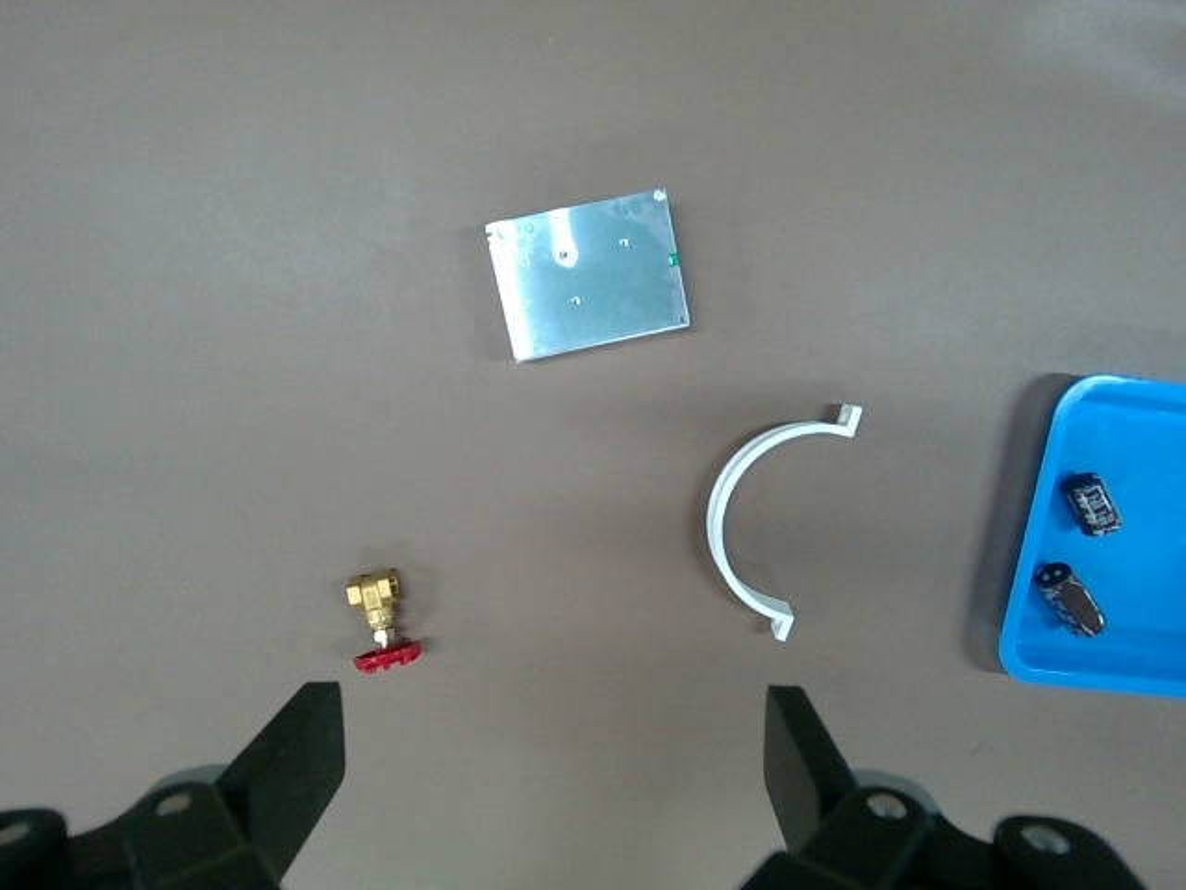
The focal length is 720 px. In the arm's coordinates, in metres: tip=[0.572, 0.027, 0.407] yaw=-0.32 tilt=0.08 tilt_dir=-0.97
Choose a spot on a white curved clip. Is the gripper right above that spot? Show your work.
White curved clip: pixel (775, 610)
Going straight down, the gripper lands at: (551, 459)
Gap right in the picture ≈ 0.177 m
Gap up in the picture ≈ -0.126 m
Picture right, in the arm's axes = (cos(yaw), sin(yaw)) = (cos(-0.32), sin(-0.32)) = (0.949, -0.315)
Picture up, in the arm's axes = (-sin(yaw), cos(yaw)) = (0.315, 0.949)
Move = gap right · picture right + gap up · picture up = 0.177 · (0.949, -0.315) + (-0.126) · (0.315, 0.949) = (0.128, -0.175) m
Target = tip + move = (0.572, 0.027) + (0.128, -0.175) = (0.700, -0.148) m
Distance to move = √(0.128² + (-0.175)²) = 0.217 m
Lined up (within 0.02 m)? 0.217 ≥ 0.02, so no
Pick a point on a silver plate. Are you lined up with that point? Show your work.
Silver plate: pixel (586, 273)
Going straight down, the gripper lands at: (551, 459)
Gap right in the picture ≈ 0.028 m
Gap up in the picture ≈ 0.140 m
Picture right, in the arm's axes = (cos(yaw), sin(yaw)) = (cos(-0.32), sin(-0.32)) = (0.949, -0.315)
Picture up, in the arm's axes = (-sin(yaw), cos(yaw)) = (0.315, 0.949)
Move = gap right · picture right + gap up · picture up = 0.028 · (0.949, -0.315) + 0.140 · (0.315, 0.949) = (0.071, 0.124) m
Target = tip + move = (0.572, 0.027) + (0.071, 0.124) = (0.643, 0.151) m
Distance to move = √(0.071² + 0.124²) = 0.143 m
Lined up (within 0.02 m)? 0.143 ≥ 0.02, so no
